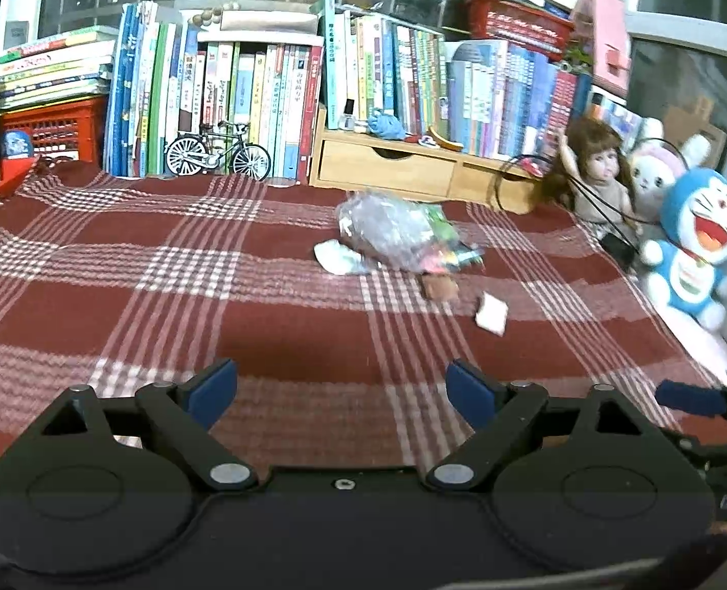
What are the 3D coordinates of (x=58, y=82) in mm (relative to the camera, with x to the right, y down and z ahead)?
(-488, -334, 391)

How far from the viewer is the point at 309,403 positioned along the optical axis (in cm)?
24.1

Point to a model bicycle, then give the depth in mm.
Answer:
[216,153], 565 mm

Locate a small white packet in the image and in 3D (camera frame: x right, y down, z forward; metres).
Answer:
(492, 312), at (0.122, 0.018, 0.349)

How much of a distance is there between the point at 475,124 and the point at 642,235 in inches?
14.16

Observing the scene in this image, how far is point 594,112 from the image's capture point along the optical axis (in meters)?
0.582

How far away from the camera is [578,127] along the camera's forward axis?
0.563 metres

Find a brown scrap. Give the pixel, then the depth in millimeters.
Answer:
[441, 286], 370 millimeters

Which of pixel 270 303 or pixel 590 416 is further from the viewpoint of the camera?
pixel 270 303

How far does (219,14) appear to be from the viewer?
0.472 m

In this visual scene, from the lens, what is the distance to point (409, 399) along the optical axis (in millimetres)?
260

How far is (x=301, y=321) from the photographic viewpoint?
30.7cm

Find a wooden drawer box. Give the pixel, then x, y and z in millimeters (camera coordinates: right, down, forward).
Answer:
(398, 166), at (60, -218, 623)

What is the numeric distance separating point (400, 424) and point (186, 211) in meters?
0.361

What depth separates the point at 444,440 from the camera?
23.4cm

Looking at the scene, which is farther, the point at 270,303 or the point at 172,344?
the point at 270,303

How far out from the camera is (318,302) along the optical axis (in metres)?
0.331

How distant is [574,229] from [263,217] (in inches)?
20.22

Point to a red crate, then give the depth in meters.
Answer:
(47, 127), 0.423 meters

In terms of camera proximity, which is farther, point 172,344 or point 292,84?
point 292,84

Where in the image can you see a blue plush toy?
(694, 245)

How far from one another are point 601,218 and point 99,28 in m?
0.923

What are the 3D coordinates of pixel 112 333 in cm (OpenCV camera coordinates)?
(-18.8, 3.2, 24.2)
